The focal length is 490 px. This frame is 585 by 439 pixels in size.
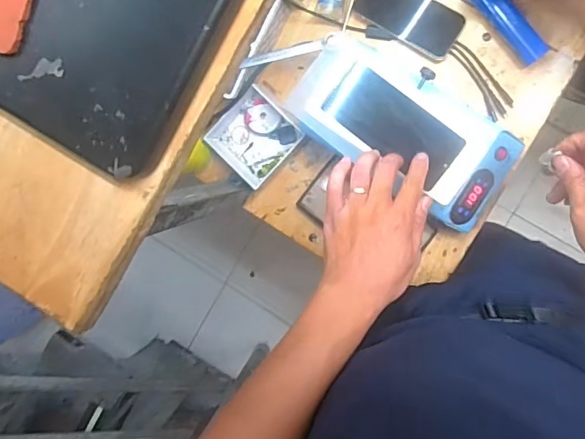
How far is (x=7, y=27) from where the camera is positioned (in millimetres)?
288

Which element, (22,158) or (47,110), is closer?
(47,110)

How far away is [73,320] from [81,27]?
0.178 meters

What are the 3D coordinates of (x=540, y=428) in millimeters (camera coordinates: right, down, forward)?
(140, 114, 283)

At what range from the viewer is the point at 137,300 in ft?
5.206

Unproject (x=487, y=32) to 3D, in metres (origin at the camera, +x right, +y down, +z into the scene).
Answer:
(0.257, -0.247, 0.596)

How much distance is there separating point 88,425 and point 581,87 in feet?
4.002

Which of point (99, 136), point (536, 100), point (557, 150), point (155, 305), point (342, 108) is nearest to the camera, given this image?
point (99, 136)

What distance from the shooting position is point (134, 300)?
62.42 inches

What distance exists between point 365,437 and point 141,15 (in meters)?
0.282

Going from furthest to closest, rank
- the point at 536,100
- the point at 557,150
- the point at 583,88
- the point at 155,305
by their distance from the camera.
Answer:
the point at 155,305, the point at 583,88, the point at 536,100, the point at 557,150

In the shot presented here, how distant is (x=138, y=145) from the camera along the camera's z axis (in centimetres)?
28.6

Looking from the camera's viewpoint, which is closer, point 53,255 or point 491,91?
point 53,255

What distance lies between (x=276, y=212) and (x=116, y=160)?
0.430 m

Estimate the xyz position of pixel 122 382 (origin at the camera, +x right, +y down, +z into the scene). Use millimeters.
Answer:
(-352, 331, 1177)

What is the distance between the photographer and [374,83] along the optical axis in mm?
519

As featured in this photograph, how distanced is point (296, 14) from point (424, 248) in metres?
0.367

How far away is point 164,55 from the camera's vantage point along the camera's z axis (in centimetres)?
27.6

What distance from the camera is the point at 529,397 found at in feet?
1.018

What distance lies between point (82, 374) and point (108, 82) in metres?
1.034

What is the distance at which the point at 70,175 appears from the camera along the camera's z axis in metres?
0.324

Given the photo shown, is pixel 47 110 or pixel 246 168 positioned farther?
pixel 246 168

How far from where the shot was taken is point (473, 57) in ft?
1.986
